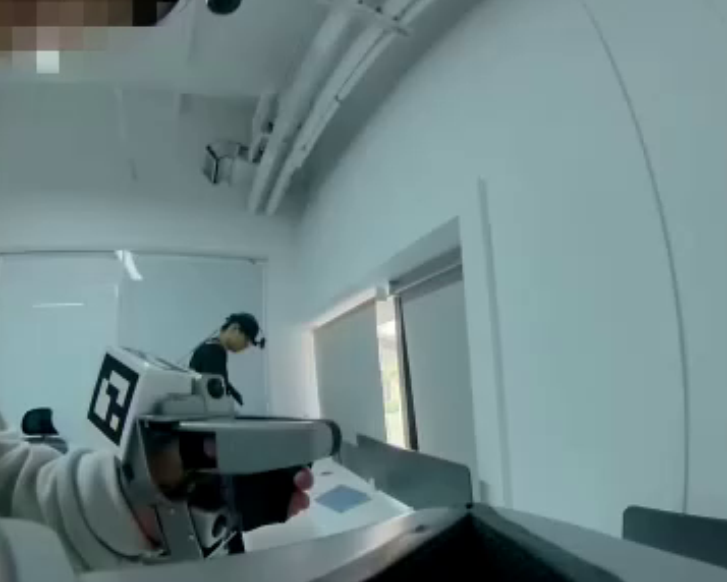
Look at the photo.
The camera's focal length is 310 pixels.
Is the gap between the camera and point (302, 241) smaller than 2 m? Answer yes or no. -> No
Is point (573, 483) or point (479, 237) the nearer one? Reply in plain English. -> That's point (573, 483).
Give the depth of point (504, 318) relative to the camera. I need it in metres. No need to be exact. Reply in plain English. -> That's 0.77 m.
